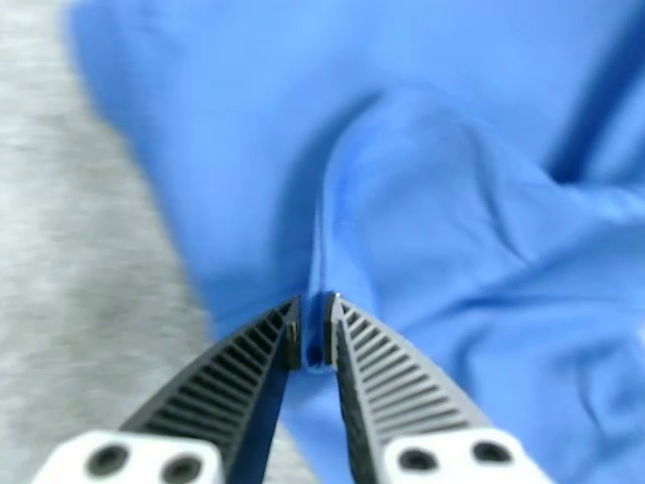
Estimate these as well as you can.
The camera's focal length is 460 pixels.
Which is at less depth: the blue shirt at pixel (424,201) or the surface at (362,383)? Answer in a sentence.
Between the surface at (362,383) and the blue shirt at pixel (424,201), the nearer to the camera turns out to be the surface at (362,383).
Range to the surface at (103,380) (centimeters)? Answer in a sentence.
The distance between the lens and the surface at (103,380) is 19.4 cm.
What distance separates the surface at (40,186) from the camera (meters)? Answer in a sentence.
The range from the camera to the surface at (40,186) is 0.190 m.
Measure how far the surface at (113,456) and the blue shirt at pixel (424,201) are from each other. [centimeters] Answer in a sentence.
The blue shirt at pixel (424,201) lies at a distance from the surface at (113,456) of about 10.7 cm.
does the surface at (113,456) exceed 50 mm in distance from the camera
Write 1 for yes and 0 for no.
1
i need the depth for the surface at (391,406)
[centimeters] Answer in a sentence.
The camera is separated from the surface at (391,406) by 8.3 cm.
